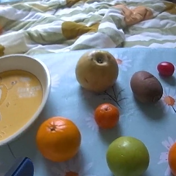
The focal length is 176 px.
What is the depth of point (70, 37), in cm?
69.4
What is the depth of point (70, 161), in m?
0.228
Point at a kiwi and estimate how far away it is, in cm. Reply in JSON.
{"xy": [146, 86], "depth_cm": 26.9}
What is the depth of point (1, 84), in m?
0.294
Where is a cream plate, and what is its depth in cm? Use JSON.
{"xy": [44, 71], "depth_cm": 27.7}
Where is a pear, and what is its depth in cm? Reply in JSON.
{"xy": [96, 70], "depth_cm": 26.1}
